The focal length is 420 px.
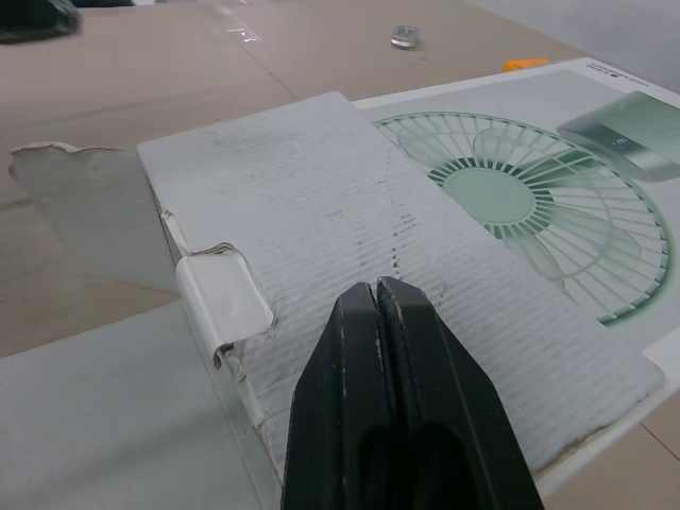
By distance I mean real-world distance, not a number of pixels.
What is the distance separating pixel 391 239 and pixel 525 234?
0.042 m

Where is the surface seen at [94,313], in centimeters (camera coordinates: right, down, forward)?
(-11.3, 2.7, 19.4)

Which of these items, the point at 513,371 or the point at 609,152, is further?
the point at 609,152

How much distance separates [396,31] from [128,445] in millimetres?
484

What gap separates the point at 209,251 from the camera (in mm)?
112

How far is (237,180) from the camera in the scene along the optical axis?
5.28 inches

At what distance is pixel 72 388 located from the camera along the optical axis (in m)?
0.167

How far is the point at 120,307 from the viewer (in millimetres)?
197

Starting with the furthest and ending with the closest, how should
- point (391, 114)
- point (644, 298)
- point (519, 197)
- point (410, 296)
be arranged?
point (391, 114) → point (519, 197) → point (644, 298) → point (410, 296)

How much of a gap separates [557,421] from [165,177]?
12.6 cm

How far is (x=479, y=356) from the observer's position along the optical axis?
0.317 feet

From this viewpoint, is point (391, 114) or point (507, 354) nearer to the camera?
point (507, 354)

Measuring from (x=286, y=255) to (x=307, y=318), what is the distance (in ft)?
0.070

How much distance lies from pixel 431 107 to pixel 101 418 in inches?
7.15

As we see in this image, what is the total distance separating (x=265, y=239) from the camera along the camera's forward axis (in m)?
0.117

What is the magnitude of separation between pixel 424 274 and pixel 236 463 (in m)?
0.100

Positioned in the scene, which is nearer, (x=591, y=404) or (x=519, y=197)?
(x=591, y=404)

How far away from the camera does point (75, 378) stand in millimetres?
170

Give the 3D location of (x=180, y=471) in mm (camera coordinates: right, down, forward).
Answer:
(-56, 77, 148)

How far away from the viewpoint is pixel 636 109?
0.624 ft

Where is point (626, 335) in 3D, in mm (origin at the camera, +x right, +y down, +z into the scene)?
(73, 20, 104)

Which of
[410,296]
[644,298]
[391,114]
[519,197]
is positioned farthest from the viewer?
[391,114]

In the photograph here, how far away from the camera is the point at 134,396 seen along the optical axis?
0.545ft
